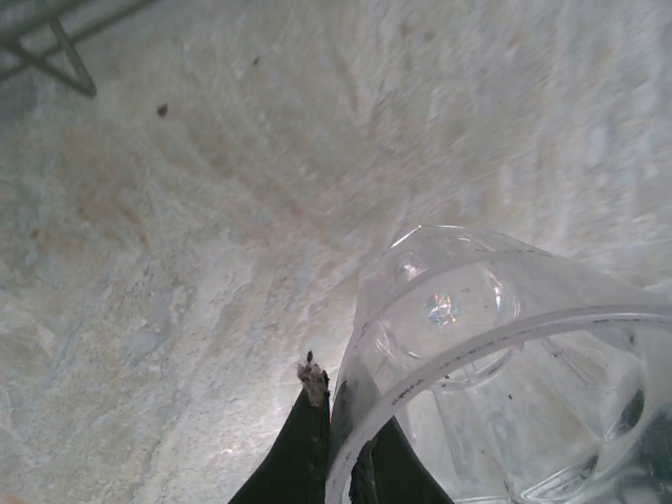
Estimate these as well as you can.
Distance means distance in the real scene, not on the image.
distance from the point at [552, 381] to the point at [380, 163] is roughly one hundred thirty-three millimetres
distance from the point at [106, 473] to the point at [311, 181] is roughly one hundred ninety-two millimetres
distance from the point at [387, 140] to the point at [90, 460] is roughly two hundred thirty-five millimetres
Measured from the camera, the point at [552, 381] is one hundred thirty-seven millimetres away.
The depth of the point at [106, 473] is two hundred twenty millimetres.
